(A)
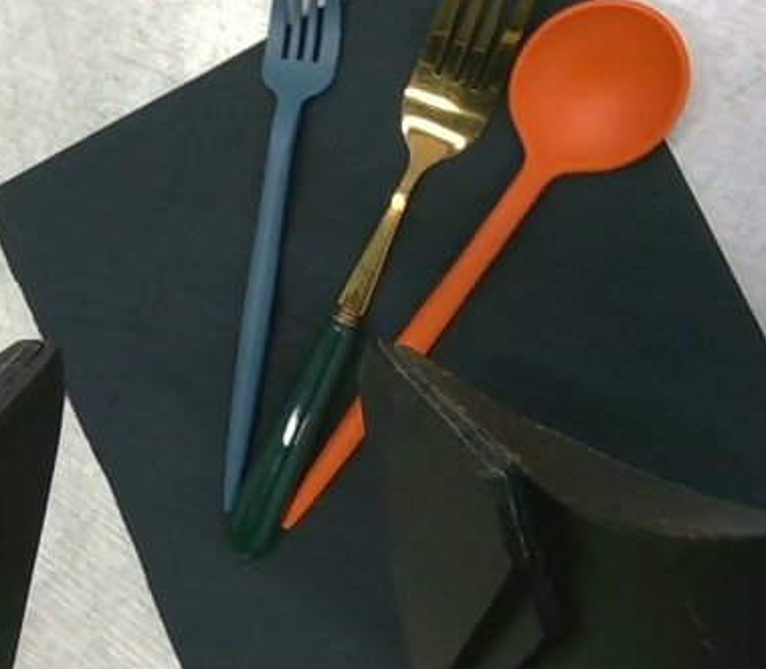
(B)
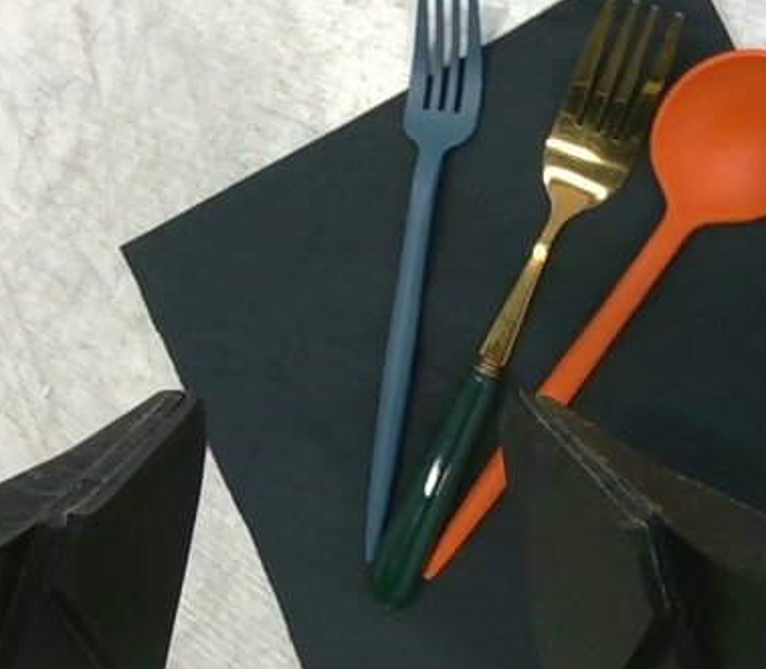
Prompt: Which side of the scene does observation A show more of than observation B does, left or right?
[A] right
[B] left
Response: A

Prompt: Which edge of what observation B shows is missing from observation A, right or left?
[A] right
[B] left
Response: B

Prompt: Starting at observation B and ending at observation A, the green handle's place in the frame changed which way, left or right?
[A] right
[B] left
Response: B

